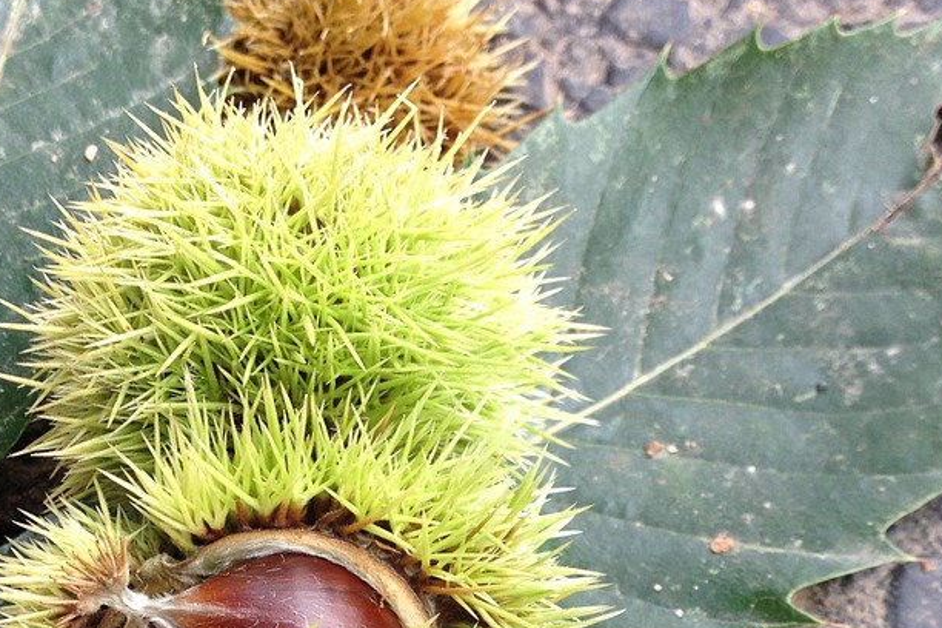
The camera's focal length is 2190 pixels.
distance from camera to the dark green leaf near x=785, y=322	25.8 cm
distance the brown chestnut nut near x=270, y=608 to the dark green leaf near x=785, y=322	8.3 cm
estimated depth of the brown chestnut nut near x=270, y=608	21.0 cm
